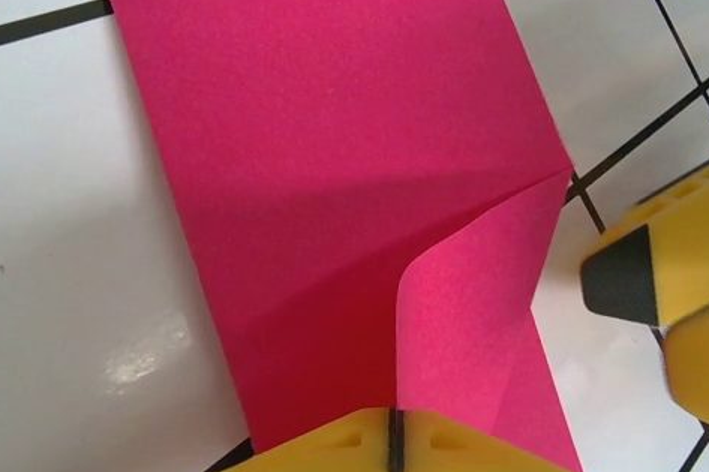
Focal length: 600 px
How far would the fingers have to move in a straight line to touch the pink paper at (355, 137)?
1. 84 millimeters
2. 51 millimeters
1.
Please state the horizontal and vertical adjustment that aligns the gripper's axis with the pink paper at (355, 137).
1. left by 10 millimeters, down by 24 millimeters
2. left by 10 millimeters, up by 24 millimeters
2.
